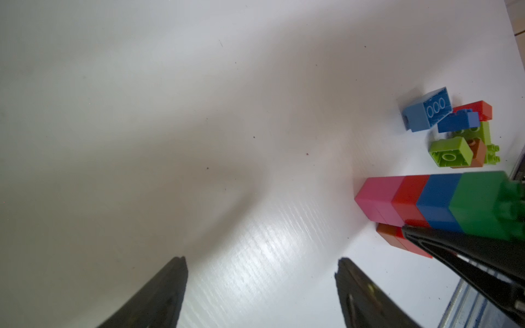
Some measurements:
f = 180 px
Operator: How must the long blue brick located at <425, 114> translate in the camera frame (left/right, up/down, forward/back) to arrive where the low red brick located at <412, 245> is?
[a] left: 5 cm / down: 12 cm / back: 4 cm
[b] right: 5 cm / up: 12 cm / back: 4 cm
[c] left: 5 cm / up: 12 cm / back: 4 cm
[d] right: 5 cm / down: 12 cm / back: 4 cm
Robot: [a] left: 5 cm / down: 12 cm / back: 4 cm
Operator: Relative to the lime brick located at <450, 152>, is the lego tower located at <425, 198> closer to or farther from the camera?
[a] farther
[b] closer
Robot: [b] closer
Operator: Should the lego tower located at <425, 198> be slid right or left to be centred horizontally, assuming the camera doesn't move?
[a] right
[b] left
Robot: [b] left
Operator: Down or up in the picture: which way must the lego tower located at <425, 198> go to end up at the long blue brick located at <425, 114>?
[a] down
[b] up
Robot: [b] up
